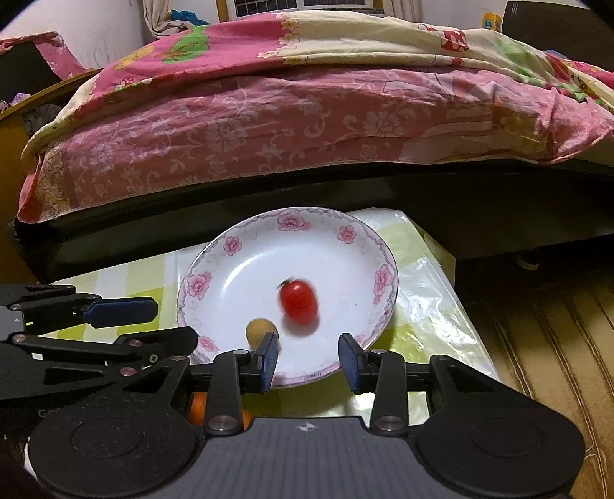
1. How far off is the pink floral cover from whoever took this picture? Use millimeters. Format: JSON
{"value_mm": 251}
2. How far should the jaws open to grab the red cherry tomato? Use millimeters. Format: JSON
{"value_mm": 28}
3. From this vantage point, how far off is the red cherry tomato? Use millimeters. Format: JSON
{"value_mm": 210}
